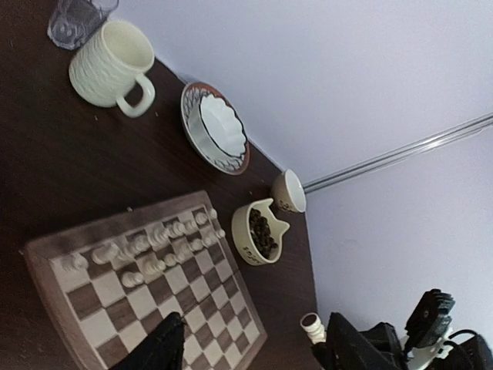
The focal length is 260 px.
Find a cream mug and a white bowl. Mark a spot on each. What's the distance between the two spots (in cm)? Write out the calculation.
Cream mug: at (113, 61), depth ≈ 25.0 cm
White bowl: at (288, 193), depth ≈ 62.0 cm
Difference across the image ≈ 29.5 cm
Depth difference = 62.0 - 25.0 = 37.0 cm
Total distance = √(difference across the image² + depth difference²) = √(29.5² + 37.0²) = 47.3 cm
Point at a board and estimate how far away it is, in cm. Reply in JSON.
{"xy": [102, 317], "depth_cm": 20.5}
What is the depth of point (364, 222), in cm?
79.6
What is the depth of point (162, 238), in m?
0.308
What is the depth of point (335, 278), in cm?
76.8
